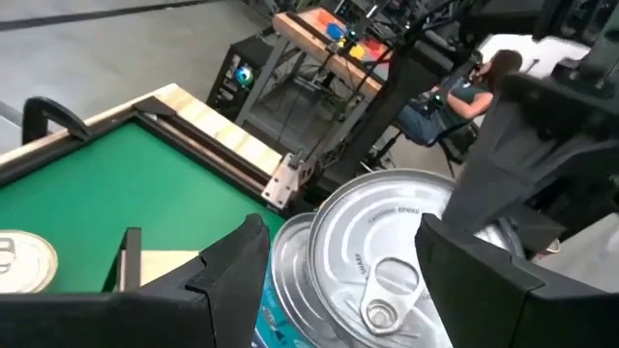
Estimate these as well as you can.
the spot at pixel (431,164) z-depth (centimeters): 394
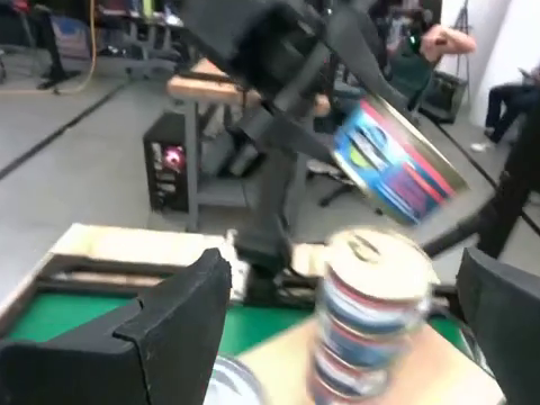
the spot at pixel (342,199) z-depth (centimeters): 252
